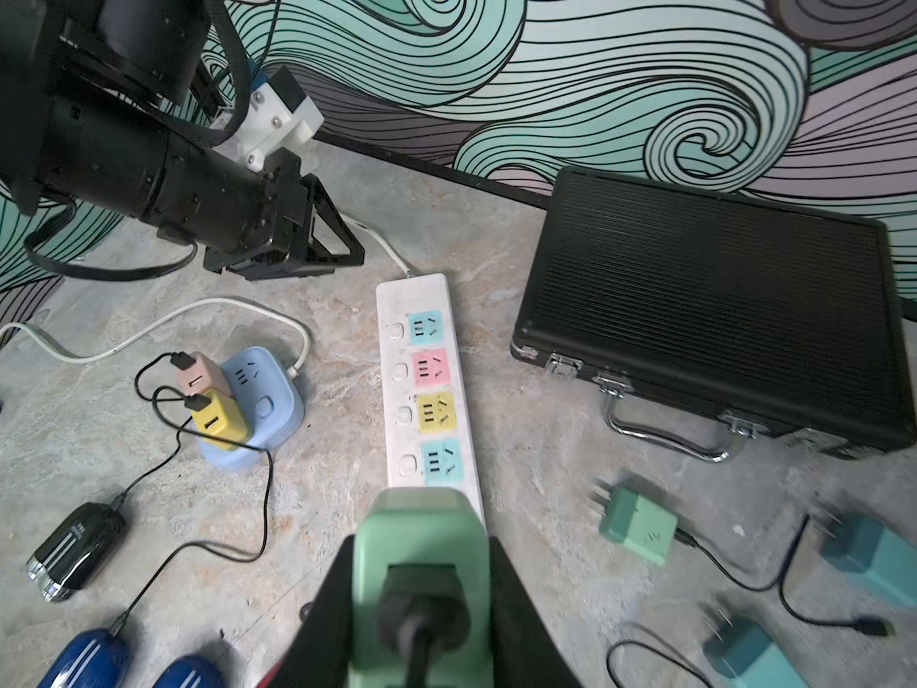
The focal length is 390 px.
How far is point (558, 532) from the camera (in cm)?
33.8
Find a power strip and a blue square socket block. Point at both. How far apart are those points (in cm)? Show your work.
Power strip: at (430, 445), depth ≈ 34.9 cm
Blue square socket block: at (265, 395), depth ≈ 38.2 cm
Difference across the image ≈ 16.6 cm
Depth difference = 38.2 - 34.9 = 3.3 cm
Straight-line distance = sqrt(difference across the image^2 + depth difference^2) = sqrt(16.6^2 + 3.3^2) = 16.9 cm
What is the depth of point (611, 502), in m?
0.33
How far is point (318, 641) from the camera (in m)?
0.07
